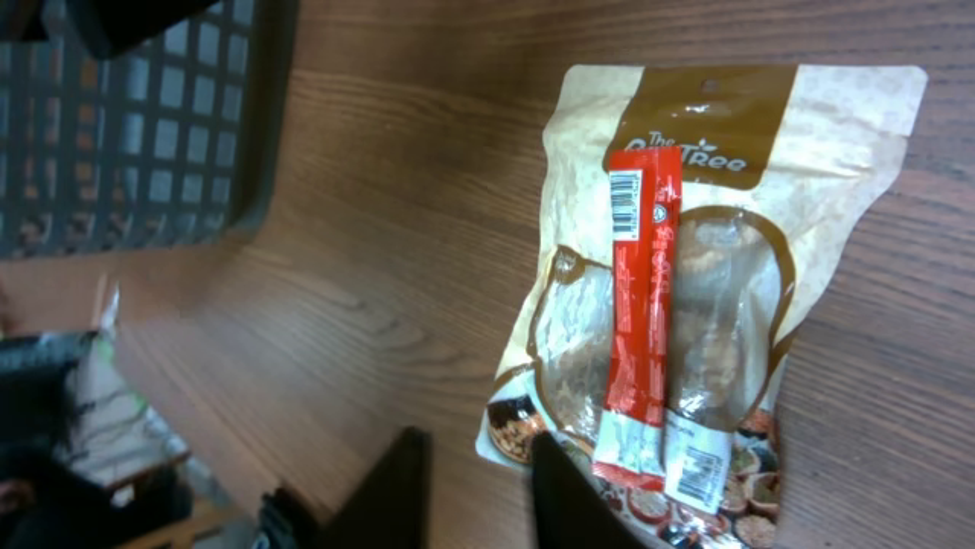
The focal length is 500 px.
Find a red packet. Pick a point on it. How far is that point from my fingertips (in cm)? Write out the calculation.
Where the fingertips would meet: at (482, 454), depth: about 9.5 cm
Red packet: at (645, 170), depth: about 22.1 cm
Ahead = object depth - fingertip depth = 22.1 - 9.5 = 12.6 cm
Right of the fingertips: about 7.3 cm
Down from the fingertips: about -8.1 cm
Straight-line distance = sqrt(ahead^2 + right^2 + down^2) = sqrt(12.6^2 + 7.3^2 + (-8.1)^2) = 16.7 cm
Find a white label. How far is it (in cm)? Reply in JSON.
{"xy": [695, 444], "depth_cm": 21.7}
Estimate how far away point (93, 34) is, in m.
0.16
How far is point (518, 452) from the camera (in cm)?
26.7
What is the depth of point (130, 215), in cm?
34.3
